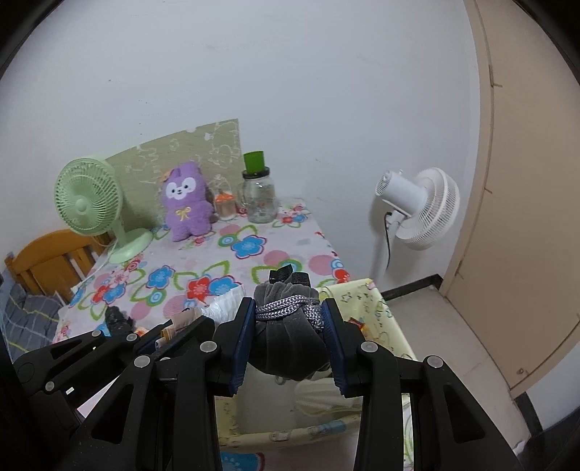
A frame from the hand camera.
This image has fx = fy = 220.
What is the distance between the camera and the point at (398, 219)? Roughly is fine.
It's roughly 0.66 metres from the lens.
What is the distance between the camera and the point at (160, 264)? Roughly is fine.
It's roughly 0.48 metres from the lens.
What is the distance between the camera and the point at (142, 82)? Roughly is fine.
It's roughly 0.41 metres from the lens.
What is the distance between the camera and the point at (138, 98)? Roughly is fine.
It's roughly 0.43 metres from the lens.
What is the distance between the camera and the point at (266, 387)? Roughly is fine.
It's roughly 0.24 metres from the lens.
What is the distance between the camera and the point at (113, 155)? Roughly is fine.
It's roughly 0.50 metres from the lens.
